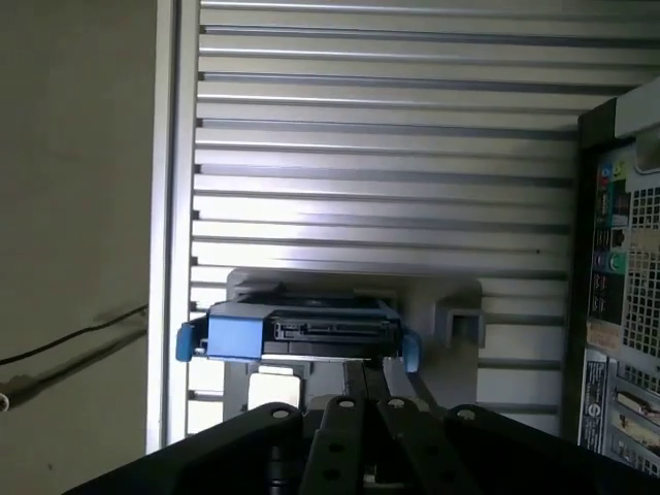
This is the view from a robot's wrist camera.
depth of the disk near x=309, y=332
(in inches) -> Somewhere near 8.1 in.
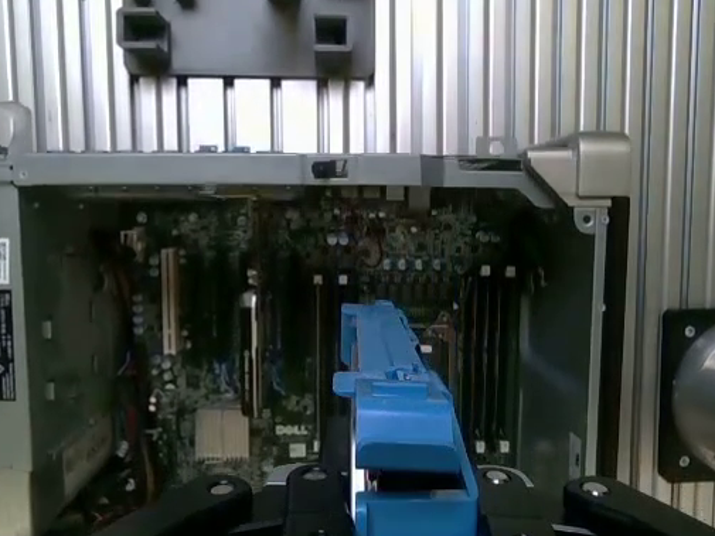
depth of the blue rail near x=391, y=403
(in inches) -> Somewhere near 4.7 in.
